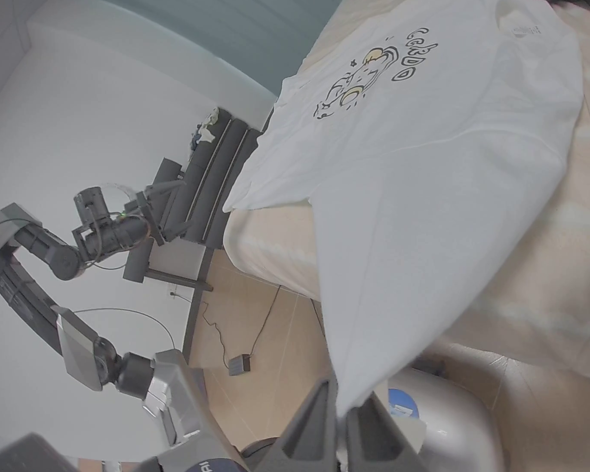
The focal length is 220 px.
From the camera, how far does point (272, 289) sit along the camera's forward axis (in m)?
1.153

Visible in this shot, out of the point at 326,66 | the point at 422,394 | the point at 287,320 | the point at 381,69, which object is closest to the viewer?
the point at 422,394

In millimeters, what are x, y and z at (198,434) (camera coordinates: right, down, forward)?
(-128, 231, 199)

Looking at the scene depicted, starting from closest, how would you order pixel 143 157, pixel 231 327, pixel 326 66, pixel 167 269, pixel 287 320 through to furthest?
pixel 326 66, pixel 287 320, pixel 231 327, pixel 143 157, pixel 167 269

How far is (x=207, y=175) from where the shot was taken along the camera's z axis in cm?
189.2

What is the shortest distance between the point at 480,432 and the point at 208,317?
6.463 feet

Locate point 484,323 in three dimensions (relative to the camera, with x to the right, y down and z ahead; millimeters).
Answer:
(147, 67, 126)

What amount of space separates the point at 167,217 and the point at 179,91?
45.38 inches

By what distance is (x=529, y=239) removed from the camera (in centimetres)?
9.9

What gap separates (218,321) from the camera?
1.608 meters

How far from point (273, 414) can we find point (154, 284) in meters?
1.614

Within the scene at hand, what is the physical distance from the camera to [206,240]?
189.0cm

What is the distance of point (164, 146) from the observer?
179.9 centimetres

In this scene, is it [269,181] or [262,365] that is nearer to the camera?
[269,181]

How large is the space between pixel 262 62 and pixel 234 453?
97.05 inches

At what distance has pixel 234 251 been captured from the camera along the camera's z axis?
0.534 m

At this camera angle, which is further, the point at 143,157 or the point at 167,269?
the point at 167,269

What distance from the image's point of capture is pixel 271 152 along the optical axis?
0.517m

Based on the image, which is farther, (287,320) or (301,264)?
(287,320)

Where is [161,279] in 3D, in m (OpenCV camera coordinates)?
(-1.186, 0.351, 1.830)

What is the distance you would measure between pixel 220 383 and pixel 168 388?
125.0 cm

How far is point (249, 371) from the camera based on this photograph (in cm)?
108.0

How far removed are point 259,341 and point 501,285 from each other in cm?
116.2
